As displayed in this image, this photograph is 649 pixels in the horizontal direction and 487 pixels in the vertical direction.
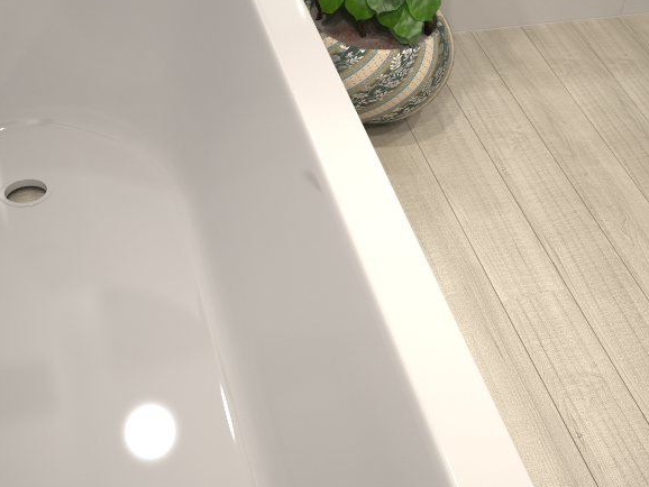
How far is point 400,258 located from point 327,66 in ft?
1.34

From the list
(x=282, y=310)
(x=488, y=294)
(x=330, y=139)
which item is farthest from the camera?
(x=488, y=294)

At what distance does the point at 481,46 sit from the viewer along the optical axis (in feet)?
9.07

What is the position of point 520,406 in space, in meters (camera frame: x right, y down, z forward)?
(0.38, 0.31, 1.91)

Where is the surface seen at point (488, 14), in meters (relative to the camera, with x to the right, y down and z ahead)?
(0.47, -0.65, 2.78)

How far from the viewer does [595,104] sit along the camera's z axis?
103 inches

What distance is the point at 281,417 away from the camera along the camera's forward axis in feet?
5.37

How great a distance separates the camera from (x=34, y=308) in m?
1.97

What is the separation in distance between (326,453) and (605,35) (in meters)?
1.88

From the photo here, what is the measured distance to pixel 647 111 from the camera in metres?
2.60

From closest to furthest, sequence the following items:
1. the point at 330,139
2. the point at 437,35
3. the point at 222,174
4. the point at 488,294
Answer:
the point at 330,139, the point at 222,174, the point at 488,294, the point at 437,35

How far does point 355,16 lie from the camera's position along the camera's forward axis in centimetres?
224

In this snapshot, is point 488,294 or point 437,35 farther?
point 437,35

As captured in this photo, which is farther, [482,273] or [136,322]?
[482,273]

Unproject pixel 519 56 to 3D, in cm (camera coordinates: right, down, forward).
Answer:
(55, -53, 274)

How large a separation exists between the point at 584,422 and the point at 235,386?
0.66 metres

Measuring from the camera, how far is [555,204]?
232cm

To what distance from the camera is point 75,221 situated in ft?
7.04

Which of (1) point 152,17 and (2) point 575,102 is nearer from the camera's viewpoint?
(1) point 152,17

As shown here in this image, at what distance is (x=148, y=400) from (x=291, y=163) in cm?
60

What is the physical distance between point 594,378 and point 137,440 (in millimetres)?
882

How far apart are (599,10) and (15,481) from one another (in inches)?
81.7

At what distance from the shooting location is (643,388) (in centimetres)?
195
